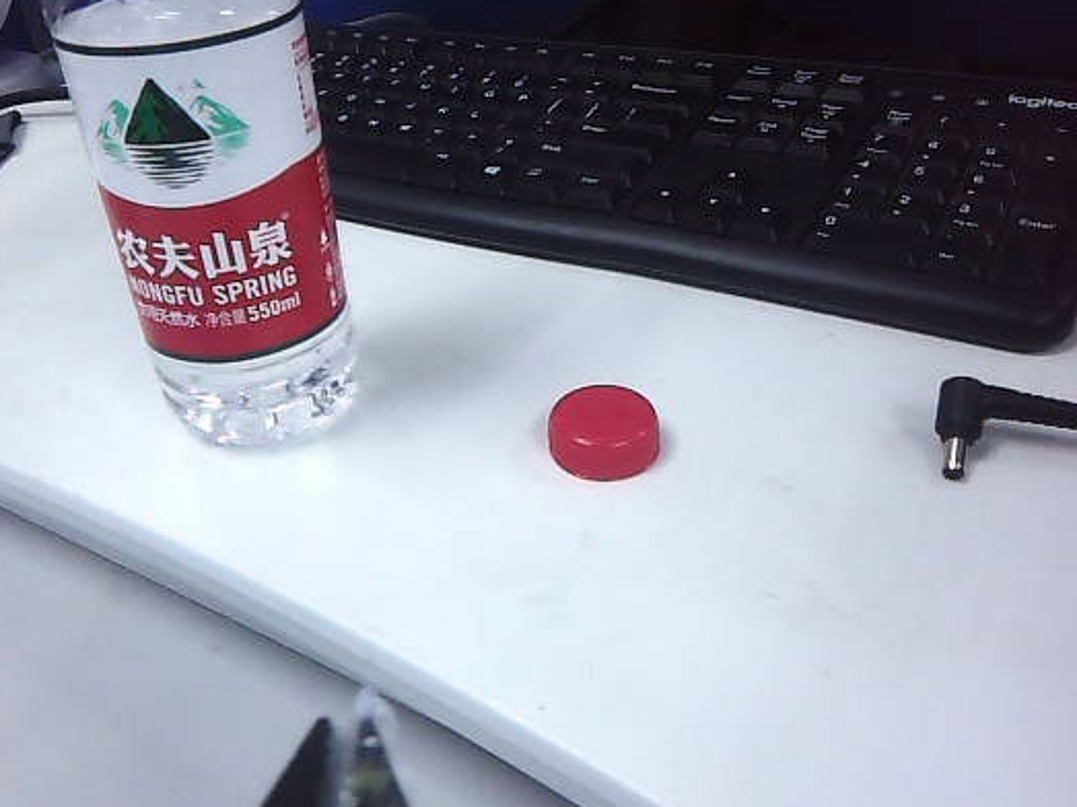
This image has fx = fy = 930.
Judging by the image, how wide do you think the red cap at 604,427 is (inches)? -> 1.2
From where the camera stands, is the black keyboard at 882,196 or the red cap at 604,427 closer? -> red cap
